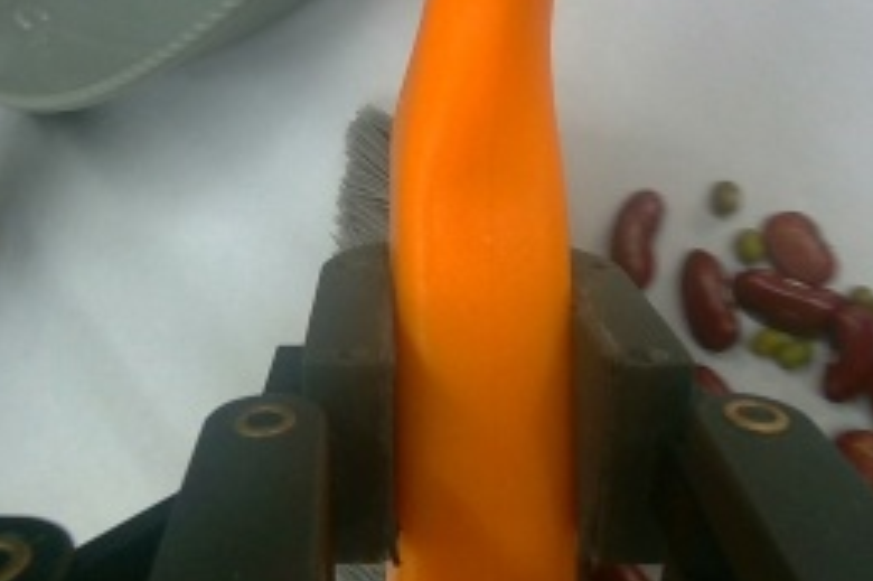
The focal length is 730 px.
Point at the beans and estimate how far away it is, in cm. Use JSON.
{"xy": [857, 354], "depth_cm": 10.9}
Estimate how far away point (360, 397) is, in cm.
7.3
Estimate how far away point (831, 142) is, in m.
0.112
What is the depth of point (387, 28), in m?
0.152
